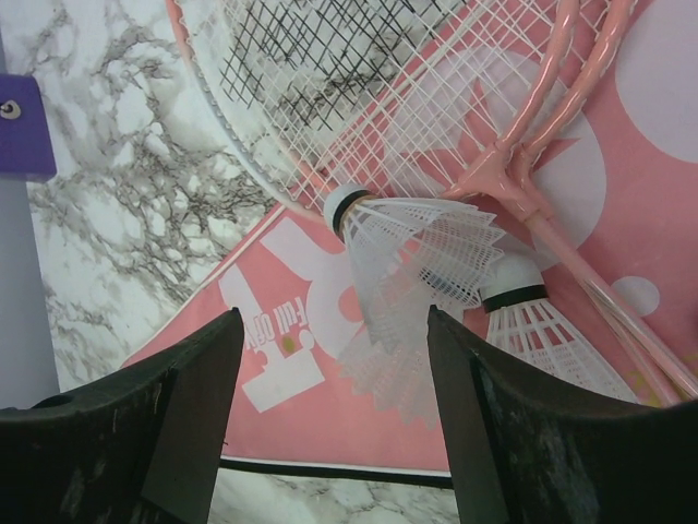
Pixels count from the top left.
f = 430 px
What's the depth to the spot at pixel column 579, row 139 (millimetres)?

166

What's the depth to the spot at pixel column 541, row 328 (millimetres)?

164

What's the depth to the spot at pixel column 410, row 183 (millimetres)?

209

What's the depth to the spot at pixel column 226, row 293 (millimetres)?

314

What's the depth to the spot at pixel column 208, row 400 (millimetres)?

112

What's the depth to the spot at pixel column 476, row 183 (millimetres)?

172

